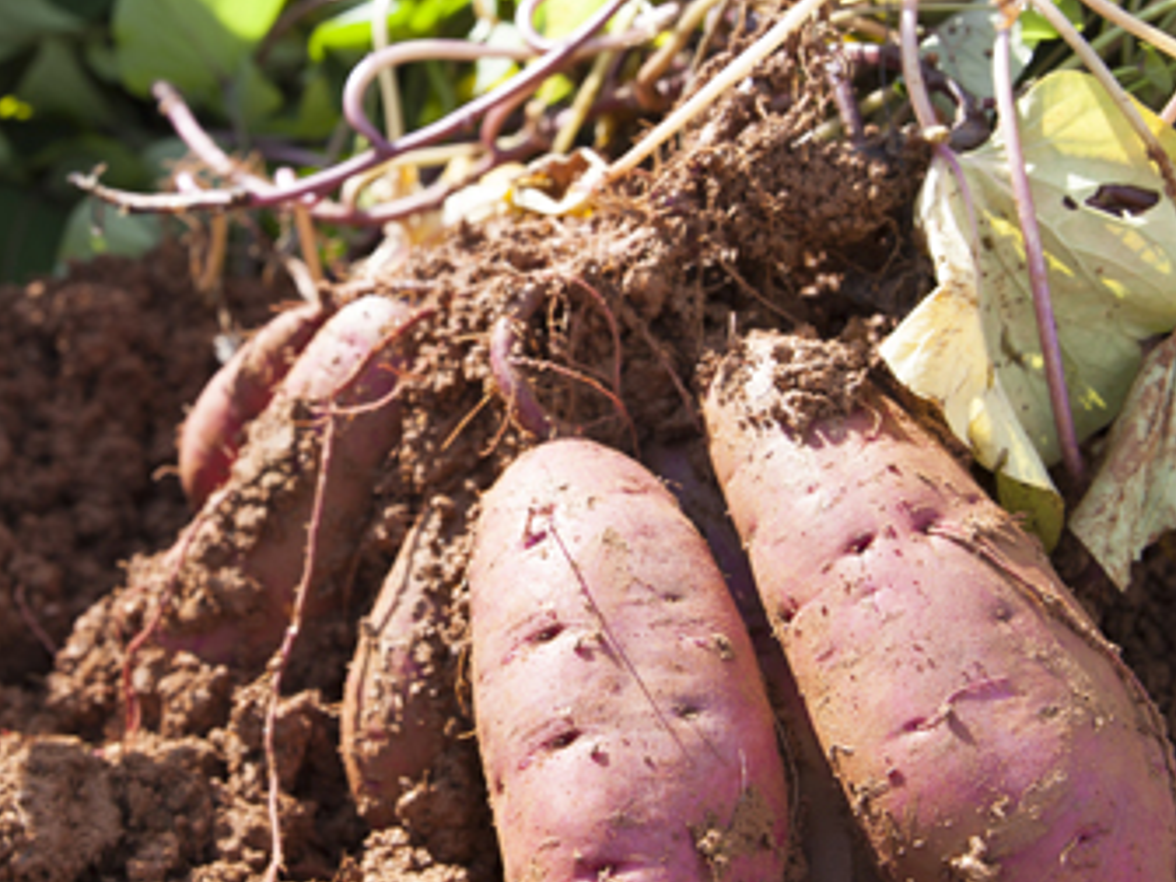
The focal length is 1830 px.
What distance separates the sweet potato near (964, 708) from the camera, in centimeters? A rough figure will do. 39 cm
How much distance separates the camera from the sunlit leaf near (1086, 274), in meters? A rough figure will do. 0.42 m
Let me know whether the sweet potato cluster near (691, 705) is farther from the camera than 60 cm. no
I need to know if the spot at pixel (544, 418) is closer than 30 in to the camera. yes
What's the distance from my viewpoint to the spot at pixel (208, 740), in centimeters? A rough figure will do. 47 cm
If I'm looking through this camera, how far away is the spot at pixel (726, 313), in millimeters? 455 mm
